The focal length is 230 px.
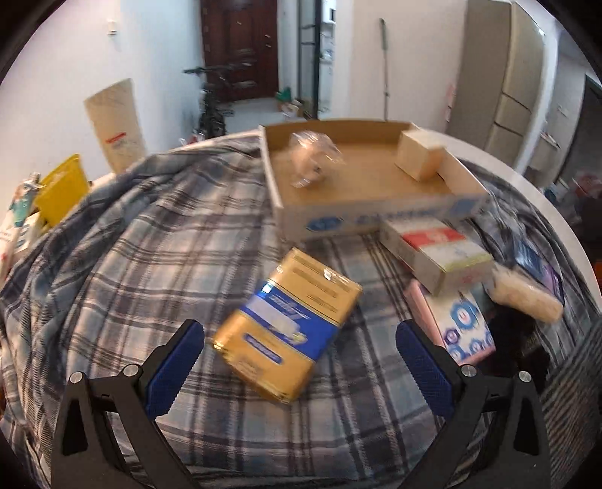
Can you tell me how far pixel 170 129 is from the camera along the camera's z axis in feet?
4.63

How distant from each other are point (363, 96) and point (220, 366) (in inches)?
62.24

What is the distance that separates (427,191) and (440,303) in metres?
0.17

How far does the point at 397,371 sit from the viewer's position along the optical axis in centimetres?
12.8

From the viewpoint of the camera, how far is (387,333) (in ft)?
0.48

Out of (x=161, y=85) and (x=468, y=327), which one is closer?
(x=468, y=327)

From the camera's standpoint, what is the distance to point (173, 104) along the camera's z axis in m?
1.44

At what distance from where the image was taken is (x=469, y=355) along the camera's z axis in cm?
10.6

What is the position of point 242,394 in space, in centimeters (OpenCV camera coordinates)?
(-3.6, 8.6, 11.9)

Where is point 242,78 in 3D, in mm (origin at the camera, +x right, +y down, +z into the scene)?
(-955, -2860, 2881)

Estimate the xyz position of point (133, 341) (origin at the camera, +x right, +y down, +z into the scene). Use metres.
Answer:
(-0.129, 0.067, 0.133)

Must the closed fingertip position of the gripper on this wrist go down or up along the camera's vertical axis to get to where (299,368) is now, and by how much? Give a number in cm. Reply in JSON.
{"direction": "down", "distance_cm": 2.4}

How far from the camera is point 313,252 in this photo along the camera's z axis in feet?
0.63

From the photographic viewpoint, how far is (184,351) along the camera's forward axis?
0.08 m

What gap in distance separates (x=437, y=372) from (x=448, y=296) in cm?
8.9

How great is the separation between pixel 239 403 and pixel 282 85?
13.127ft

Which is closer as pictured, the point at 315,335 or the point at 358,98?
the point at 315,335

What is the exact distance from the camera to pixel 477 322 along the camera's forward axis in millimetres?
121

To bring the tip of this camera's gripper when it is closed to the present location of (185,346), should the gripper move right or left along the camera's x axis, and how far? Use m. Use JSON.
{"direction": "left", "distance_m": 0.049}

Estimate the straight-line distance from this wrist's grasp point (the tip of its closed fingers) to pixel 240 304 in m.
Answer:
0.05

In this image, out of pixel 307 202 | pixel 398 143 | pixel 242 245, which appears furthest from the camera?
pixel 398 143

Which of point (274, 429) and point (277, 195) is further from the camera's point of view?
point (277, 195)

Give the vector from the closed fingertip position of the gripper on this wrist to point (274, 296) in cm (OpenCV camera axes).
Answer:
(-1.5, -1.0, 0.1)

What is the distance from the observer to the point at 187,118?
1.89 m

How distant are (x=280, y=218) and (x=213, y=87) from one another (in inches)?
89.60

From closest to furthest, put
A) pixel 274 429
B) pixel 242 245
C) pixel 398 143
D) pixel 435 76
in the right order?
pixel 274 429 < pixel 242 245 < pixel 398 143 < pixel 435 76

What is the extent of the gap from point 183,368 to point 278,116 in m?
3.09
